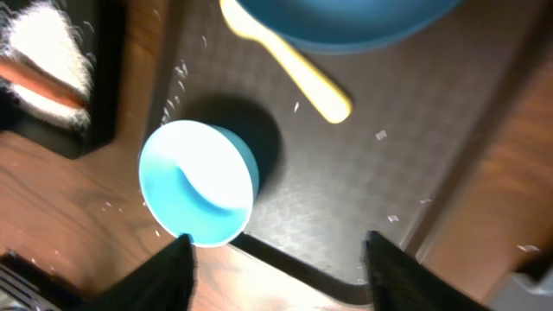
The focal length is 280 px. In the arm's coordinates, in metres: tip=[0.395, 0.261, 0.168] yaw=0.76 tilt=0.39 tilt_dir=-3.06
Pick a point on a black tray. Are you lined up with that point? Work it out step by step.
Black tray: pixel (352, 182)
Spot straight below the gripper: (333, 159)
Gap right in the picture ≈ 0.018 m
Gap up in the picture ≈ -0.021 m
Picture right, in the arm's axes = (cos(yaw), sin(yaw)) = (cos(0.76), sin(0.76)) = (0.725, 0.689)
Picture up, in the arm's axes = (-sin(yaw), cos(yaw)) = (-0.689, 0.725)
Move = gap right · picture right + gap up · picture up = 0.018 · (0.725, 0.689) + (-0.021) · (-0.689, 0.725) = (0.028, -0.003) m
Goal = tip + move = (0.395, 0.261) + (0.028, -0.003) = (0.423, 0.258) m
Length of the move = √(0.028² + (-0.003)²) = 0.028 m
Lined up (within 0.02 m)? 0.028 ≥ 0.02, so no
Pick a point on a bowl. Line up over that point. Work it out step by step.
Bowl: pixel (199, 172)
Spot straight below the gripper: (333, 159)
Gap right in the picture ≈ -0.143 m
Gap up in the picture ≈ -0.023 m
Picture right, in the arm's axes = (cos(yaw), sin(yaw)) = (cos(0.76), sin(0.76)) = (0.725, 0.689)
Picture up, in the arm's axes = (-sin(yaw), cos(yaw)) = (-0.689, 0.725)
Move = gap right · picture right + gap up · picture up = -0.143 · (0.725, 0.689) + (-0.023) · (-0.689, 0.725) = (-0.088, -0.115) m
Goal = tip + move = (0.395, 0.261) + (-0.088, -0.115) = (0.307, 0.146) m
Length of the move = √((-0.088)² + (-0.115)²) = 0.145 m
Lined up to begin with (within 0.02 m)? 0.145 ≥ 0.02, so no
